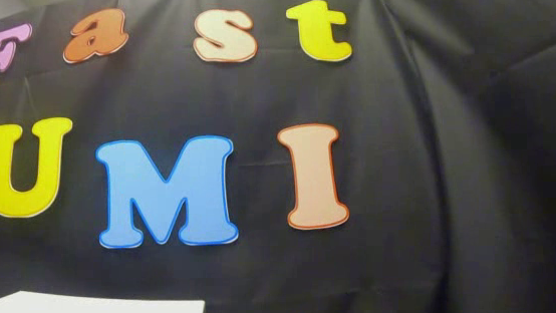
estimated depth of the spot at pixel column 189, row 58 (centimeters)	85.4
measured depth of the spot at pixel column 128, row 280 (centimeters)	67.2
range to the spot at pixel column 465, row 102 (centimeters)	72.8
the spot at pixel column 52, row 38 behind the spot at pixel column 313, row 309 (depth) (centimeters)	12.6
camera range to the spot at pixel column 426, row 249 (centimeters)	72.4
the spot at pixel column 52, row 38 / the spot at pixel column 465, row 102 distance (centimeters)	121.8
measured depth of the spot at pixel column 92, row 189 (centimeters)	72.0
